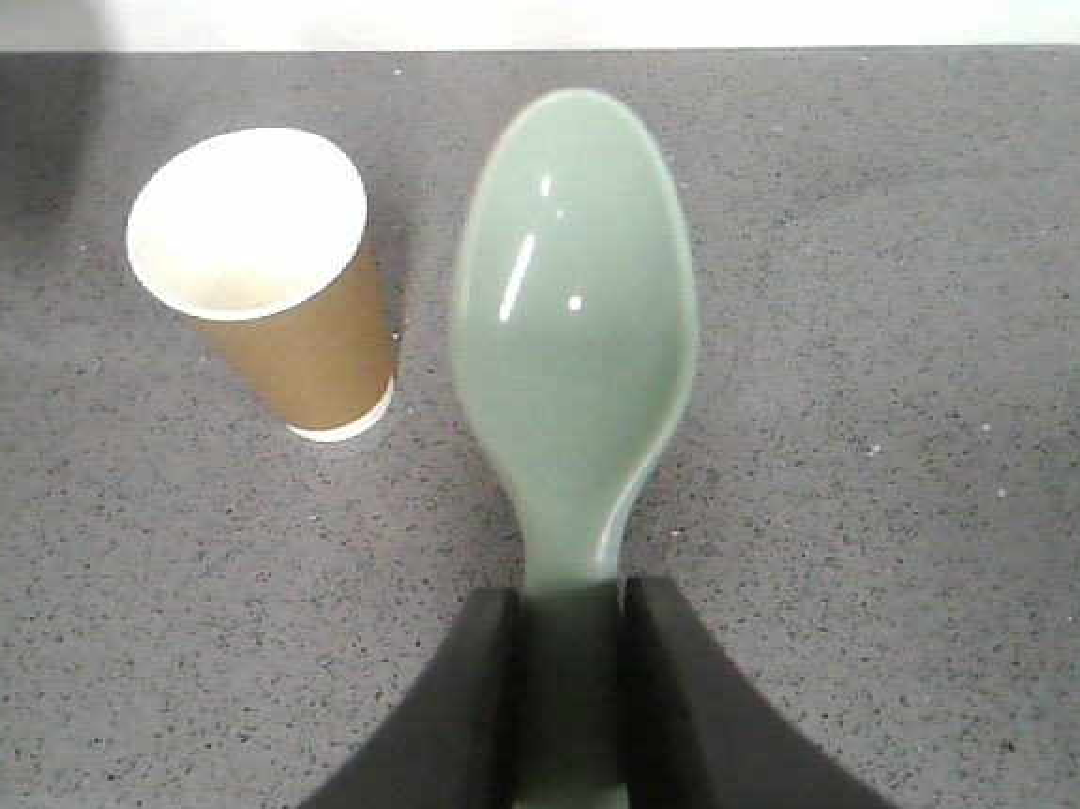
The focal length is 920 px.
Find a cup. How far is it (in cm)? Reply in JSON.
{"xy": [245, 230], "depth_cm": 39.0}
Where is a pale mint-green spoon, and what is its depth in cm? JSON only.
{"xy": [572, 330], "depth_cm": 15.8}
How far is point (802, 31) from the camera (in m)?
0.571
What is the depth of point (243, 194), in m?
0.379
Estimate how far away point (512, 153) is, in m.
0.170
